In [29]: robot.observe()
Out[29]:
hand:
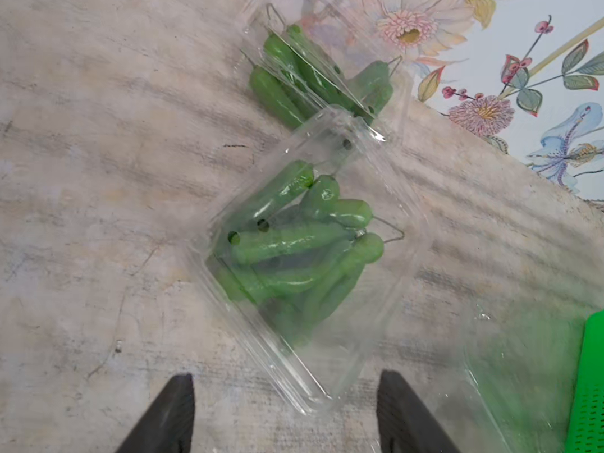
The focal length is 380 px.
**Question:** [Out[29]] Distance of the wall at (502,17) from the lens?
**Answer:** It's roughly 15.1 inches from the lens.

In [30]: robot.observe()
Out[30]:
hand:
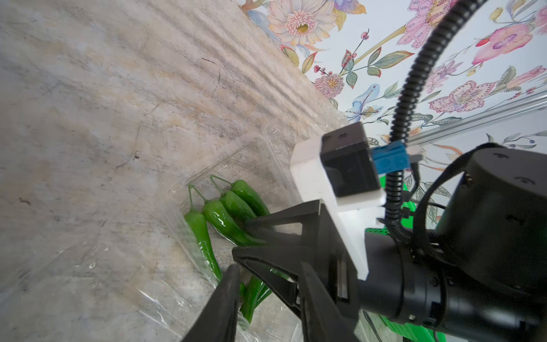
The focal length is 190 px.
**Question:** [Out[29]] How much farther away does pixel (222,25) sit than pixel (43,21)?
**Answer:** That's about 3.7 inches.

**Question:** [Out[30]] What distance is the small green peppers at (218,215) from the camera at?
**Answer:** Approximately 6.8 inches.

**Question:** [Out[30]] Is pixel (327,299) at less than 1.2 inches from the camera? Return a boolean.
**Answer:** False

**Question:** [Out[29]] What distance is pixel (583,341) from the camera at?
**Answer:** It's roughly 20.6 inches from the lens.

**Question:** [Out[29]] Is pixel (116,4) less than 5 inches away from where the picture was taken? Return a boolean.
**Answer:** False

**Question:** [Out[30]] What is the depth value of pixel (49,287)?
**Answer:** I'd estimate 4.7 inches.

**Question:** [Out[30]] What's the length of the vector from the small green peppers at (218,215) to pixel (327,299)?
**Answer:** Roughly 4.8 inches in a straight line.

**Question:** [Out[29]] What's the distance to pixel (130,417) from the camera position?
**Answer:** It's 8.7 inches away.

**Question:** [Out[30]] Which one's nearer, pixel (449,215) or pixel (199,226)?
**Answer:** Pixel (449,215) is closer to the camera.

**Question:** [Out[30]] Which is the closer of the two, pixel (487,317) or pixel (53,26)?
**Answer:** Pixel (487,317) is in front.

